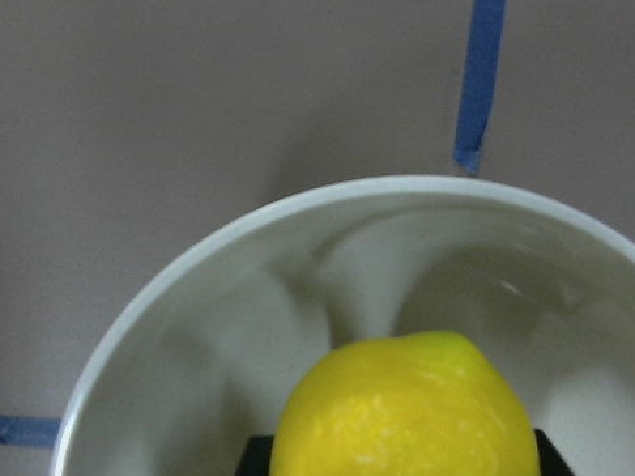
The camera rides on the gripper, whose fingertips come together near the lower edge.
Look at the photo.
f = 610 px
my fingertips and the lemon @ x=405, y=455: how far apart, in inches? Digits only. 1.6
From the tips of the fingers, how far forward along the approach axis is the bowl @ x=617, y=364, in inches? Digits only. 1.3
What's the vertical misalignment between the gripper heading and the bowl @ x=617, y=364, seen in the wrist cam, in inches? up 0.6
